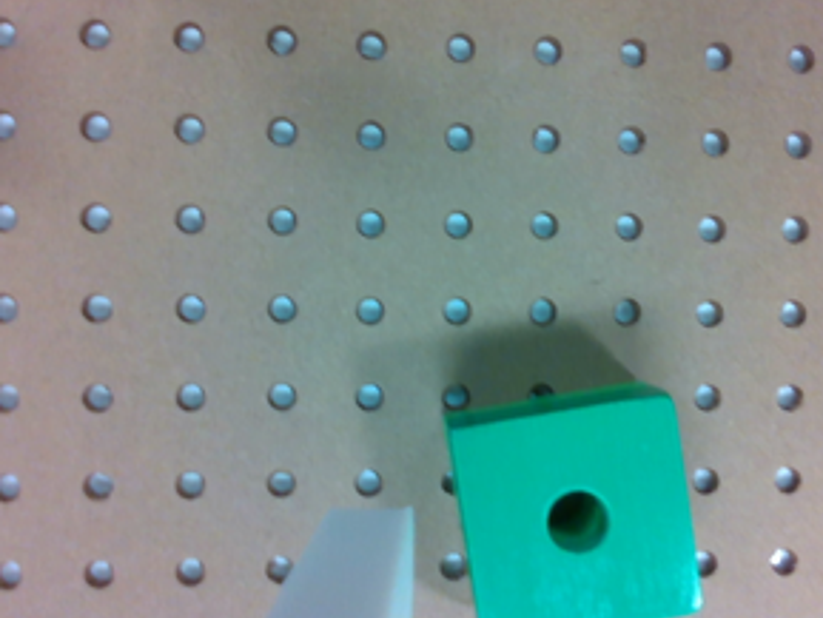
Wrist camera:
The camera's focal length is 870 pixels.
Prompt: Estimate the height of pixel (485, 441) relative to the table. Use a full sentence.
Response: Measured up from the table, pixel (485, 441) is at 0.029m.

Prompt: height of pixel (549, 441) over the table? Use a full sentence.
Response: Pixel (549, 441) is 0.029m above the table.

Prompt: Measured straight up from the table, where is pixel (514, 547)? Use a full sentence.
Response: Pixel (514, 547) is 0.031m above the table.

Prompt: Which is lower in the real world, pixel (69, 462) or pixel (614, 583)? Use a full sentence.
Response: Of pixel (69, 462) and pixel (614, 583), pixel (69, 462) is lower.

